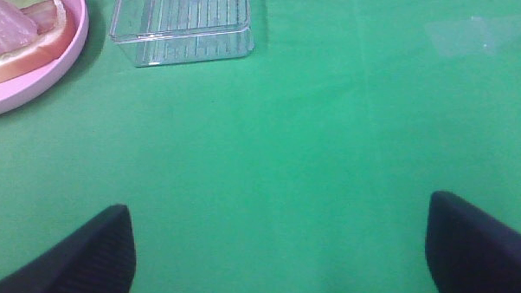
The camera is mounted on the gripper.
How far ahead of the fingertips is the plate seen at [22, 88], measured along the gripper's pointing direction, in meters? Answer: About 0.285 m along the axis.
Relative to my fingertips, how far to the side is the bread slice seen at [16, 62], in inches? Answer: Should be 9.7 in left.
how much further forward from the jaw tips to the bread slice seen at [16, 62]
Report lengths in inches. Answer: 12.8 in from the fingertips.
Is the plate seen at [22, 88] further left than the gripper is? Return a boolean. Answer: true
